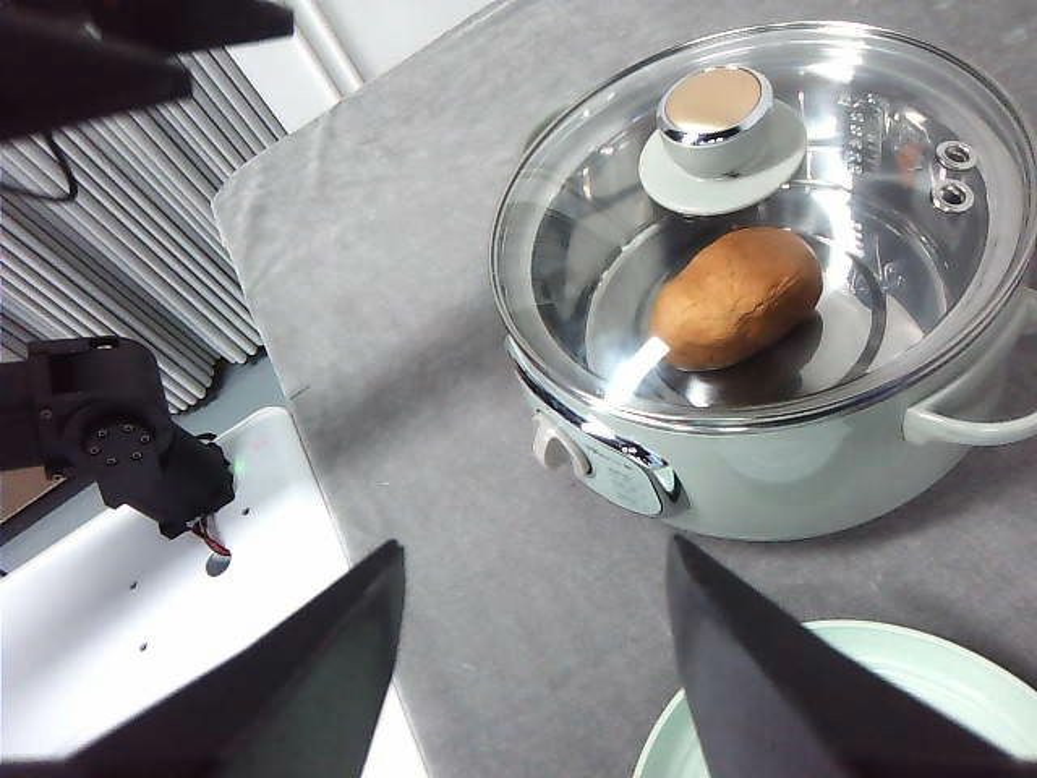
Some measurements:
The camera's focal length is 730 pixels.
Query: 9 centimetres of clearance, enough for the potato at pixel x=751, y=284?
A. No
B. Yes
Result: B
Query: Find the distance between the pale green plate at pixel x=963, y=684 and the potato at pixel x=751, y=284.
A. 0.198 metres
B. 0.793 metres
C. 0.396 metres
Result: A
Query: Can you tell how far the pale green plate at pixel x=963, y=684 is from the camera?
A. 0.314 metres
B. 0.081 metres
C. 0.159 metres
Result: A
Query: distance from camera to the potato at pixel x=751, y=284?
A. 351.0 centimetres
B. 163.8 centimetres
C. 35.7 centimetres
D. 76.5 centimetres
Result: C
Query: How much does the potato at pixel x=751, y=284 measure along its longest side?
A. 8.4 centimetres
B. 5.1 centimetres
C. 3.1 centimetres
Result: A
